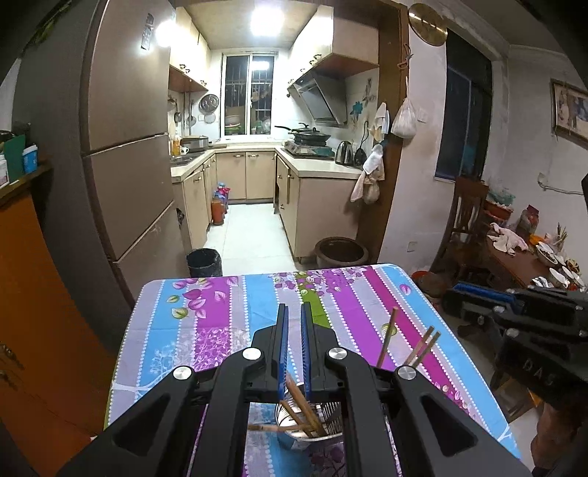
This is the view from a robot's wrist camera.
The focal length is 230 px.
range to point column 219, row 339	425 millimetres.
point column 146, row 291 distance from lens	514 millimetres.
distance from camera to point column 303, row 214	1657 millimetres.
